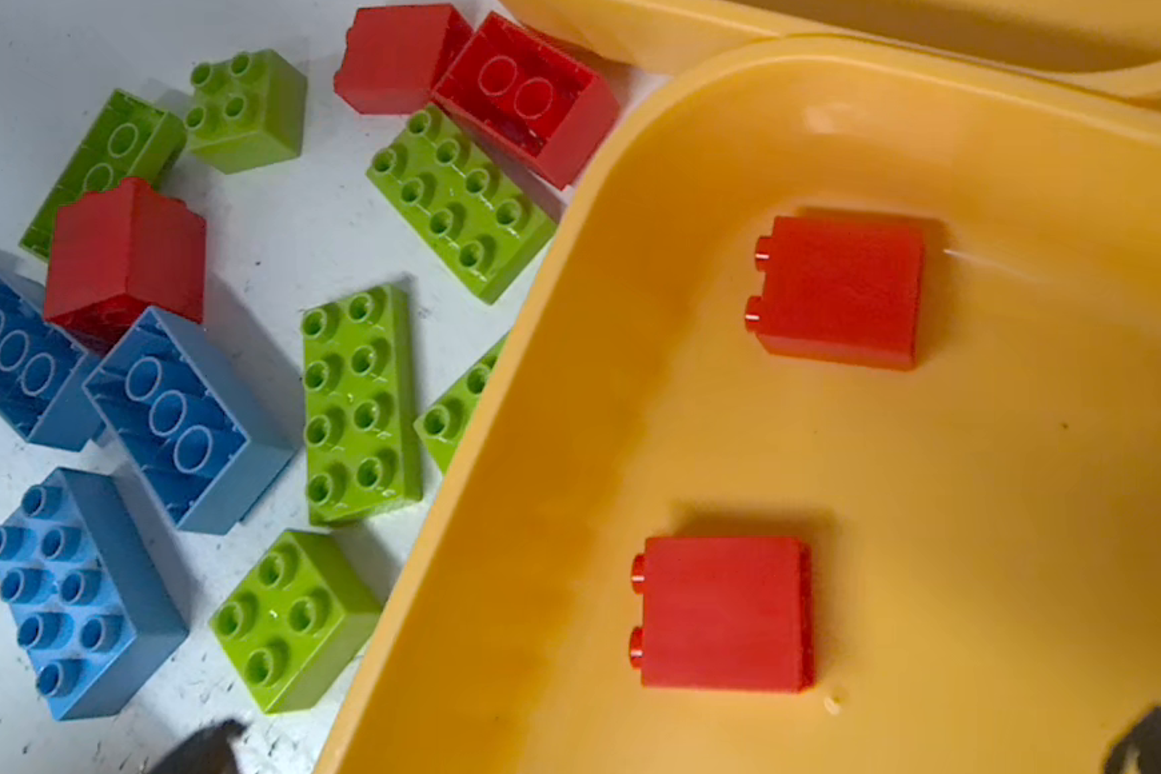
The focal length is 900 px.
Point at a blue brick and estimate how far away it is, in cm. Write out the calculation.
Position in the image: (76, 579)
Endpoints: (27, 493), (131, 695)
Apparent size = √((131 − 27)² + (695 − 493)²) = 227 px
Real size ≈ 6.7 cm
Distance = focal length × real size / apparent size = 900 × 6.7 / 227 = 26.6 cm
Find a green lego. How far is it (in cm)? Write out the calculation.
Position in the image: (459, 200)
Endpoints: (423, 239), (496, 166)
Apparent size = √((496 − 423)² + (239 − 166)²) = 103 px
Real size ≈ 3.1 cm
Distance = focal length × real size / apparent size = 900 × 3.1 / 103 = 27.1 cm
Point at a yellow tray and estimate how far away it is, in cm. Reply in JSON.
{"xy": [1136, 507], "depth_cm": 20.7}
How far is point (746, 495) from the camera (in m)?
0.233
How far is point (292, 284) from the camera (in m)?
0.302
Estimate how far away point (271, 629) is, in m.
0.242
